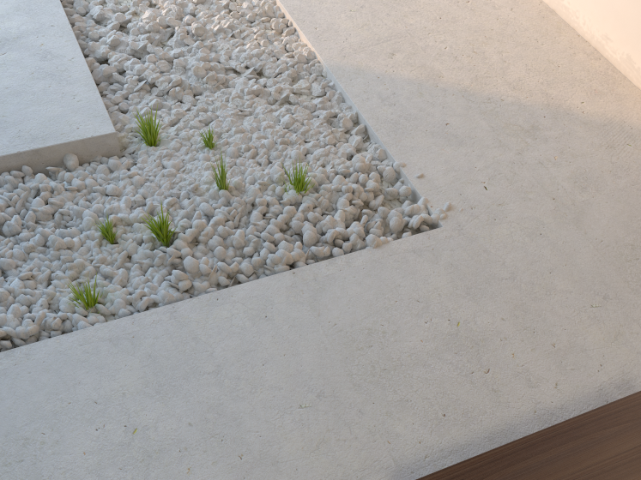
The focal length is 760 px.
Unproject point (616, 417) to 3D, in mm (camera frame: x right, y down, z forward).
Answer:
(722, 430, 1783)

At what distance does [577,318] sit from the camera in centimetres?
213

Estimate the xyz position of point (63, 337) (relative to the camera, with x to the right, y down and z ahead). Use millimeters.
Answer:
(-681, 258, 2016)

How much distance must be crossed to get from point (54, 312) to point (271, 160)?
87cm

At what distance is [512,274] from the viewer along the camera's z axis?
7.36ft

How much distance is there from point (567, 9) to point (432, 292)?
66.2 inches

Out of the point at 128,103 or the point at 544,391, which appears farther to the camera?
the point at 128,103

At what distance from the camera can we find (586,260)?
7.54ft

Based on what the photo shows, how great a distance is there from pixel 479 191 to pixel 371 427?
3.21 ft

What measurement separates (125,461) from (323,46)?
6.11 feet

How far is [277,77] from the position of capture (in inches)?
115

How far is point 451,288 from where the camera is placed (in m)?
2.19

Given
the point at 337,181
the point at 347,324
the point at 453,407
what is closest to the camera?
the point at 453,407

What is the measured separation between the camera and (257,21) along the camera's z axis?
10.5 ft

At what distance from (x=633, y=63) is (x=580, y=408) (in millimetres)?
1603

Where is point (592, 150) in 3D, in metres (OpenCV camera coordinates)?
(0.95, -0.31, 2.68)

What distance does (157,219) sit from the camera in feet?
7.67

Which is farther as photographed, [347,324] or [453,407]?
[347,324]

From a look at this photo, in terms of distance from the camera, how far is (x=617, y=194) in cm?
252

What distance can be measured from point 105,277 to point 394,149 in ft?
3.43

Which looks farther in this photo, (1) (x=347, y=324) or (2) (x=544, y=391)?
(1) (x=347, y=324)

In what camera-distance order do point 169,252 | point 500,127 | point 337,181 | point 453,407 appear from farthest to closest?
point 500,127
point 337,181
point 169,252
point 453,407

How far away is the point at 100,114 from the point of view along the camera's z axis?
2589mm
